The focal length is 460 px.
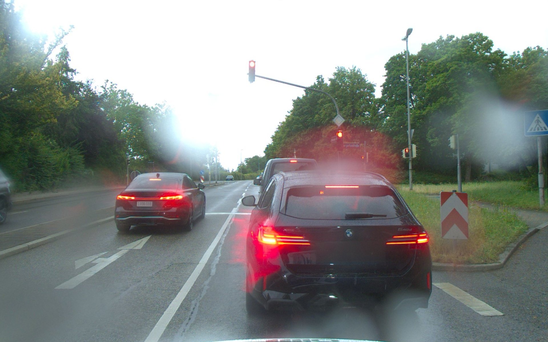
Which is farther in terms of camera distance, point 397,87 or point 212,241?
point 397,87

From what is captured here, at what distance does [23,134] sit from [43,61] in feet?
16.0

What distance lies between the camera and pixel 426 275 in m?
4.18

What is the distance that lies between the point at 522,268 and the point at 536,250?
5.86 feet

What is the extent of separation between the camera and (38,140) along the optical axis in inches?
1197

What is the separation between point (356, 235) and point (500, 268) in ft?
13.6

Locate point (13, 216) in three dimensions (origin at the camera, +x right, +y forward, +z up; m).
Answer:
(-7.86, 13.67, -1.38)

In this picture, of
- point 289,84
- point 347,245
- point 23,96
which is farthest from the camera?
point 23,96

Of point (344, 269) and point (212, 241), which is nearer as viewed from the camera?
point (344, 269)

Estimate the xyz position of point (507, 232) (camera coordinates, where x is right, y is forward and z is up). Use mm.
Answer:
(4245, 8559, -1143)

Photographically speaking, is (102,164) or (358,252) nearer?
(358,252)

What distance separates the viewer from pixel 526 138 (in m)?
18.4

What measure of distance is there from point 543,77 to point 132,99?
221 feet

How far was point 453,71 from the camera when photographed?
42.0m

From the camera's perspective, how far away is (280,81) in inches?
781

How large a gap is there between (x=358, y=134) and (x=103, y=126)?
102 ft

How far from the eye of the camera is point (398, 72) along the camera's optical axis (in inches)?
1966

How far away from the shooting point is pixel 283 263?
4116 mm

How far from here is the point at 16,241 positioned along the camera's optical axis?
919 centimetres

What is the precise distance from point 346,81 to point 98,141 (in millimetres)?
33478

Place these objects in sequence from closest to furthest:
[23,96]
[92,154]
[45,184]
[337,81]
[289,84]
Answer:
1. [289,84]
2. [23,96]
3. [45,184]
4. [92,154]
5. [337,81]

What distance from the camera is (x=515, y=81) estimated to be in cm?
1889

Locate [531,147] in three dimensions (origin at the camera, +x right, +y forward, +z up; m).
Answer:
(11.07, 20.15, 0.88)
